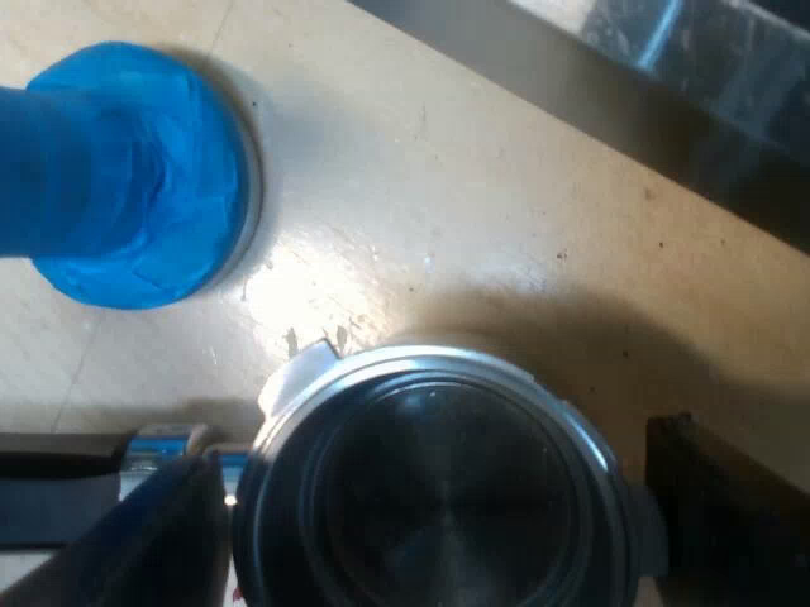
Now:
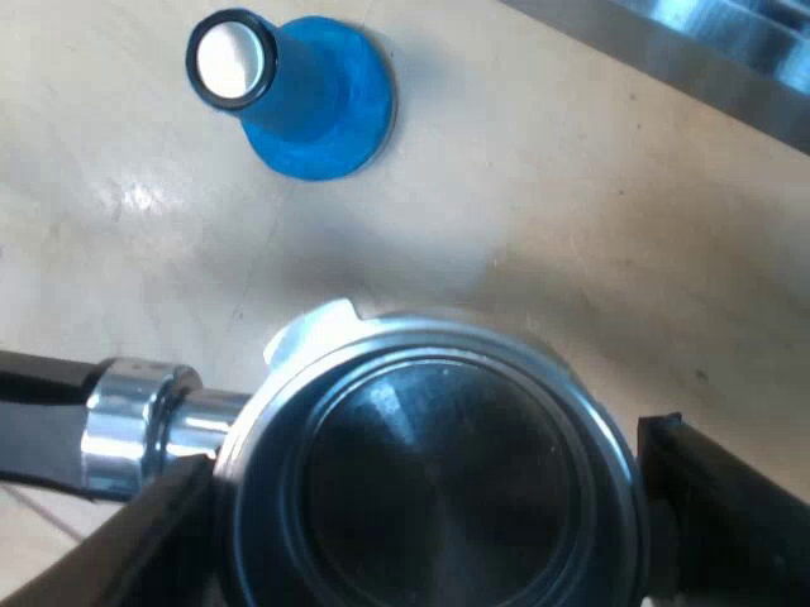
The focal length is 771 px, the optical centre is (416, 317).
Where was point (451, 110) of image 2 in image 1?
[348, 199]
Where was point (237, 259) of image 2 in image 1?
[25, 413]
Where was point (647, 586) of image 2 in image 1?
on the gripper
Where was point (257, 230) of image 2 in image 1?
[53, 371]
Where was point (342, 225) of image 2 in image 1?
[181, 370]
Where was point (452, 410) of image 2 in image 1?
moved
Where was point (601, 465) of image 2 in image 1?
on the gripper
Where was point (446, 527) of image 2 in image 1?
moved
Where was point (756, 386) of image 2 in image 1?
out of view
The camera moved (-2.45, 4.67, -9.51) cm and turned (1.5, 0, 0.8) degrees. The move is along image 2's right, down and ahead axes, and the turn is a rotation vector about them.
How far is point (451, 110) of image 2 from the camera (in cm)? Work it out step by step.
In image 1: (348, 199)
Lens distortion: small
With the camera's turn undone = (348, 199) rotated by (-1.5, 0, -0.8) degrees = (347, 221)
Parallax in y = 221 − 110 = 111 px
Pixels from centre = 221 − 317 = -96 px
Depth = (focal length × move down − pixels from centre × move ahead) / parallax = (771 × 4.67 − (-96) × (-9.51)) / 111 = (3600.57 − 912.96) / 111 = 2687.61 / 111 = 24.2 cm
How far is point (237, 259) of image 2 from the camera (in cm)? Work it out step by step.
In image 1: (25, 413)
Lens distortion: small
With the camera's turn undone = (25, 413) rotated by (-1.5, 0, -0.8) degrees = (25, 439)
Parallax in x = 25 − 237 = -212 px
Pixels from centre = 25 − 416 = -391 px
Depth = (focal length × move right − pixels from centre × move ahead) / parallax = (771 × (-2.45) − (-391) × (-9.51)) / (-212) = (-1888.95 − 3718.41) / (-212) = -5607.36 / (-212) = 26.4 cm
